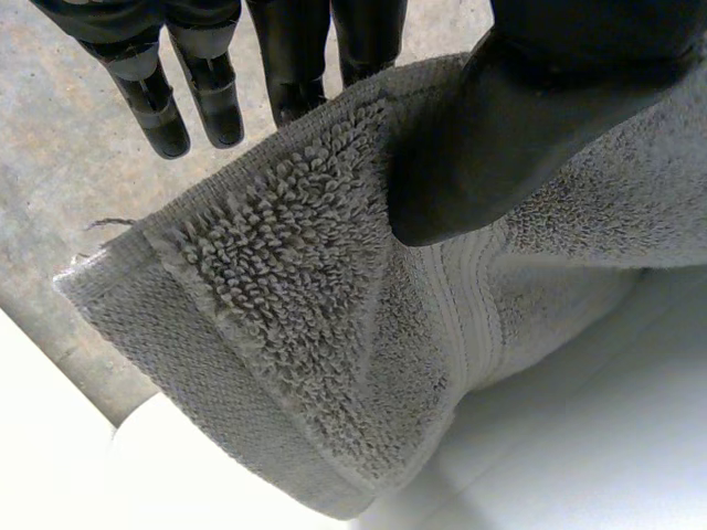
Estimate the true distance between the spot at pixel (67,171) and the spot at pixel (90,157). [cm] Between the spot at pixel (67,171) and the spot at pixel (90,157), the distance is 3.7 cm.
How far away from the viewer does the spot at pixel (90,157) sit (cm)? Measured from the camera, the spot at pixel (90,157) is 63.6 cm away.
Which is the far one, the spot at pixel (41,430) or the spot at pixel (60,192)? Measured from the camera, the farther of the spot at pixel (41,430) and the spot at pixel (60,192) is the spot at pixel (60,192).
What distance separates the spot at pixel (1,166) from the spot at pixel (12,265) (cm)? The spot at pixel (1,166) and the spot at pixel (12,265) are 14.1 cm apart.
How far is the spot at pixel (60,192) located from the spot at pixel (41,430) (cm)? The spot at pixel (60,192) and the spot at pixel (41,430) sit about 33.0 cm from each other.
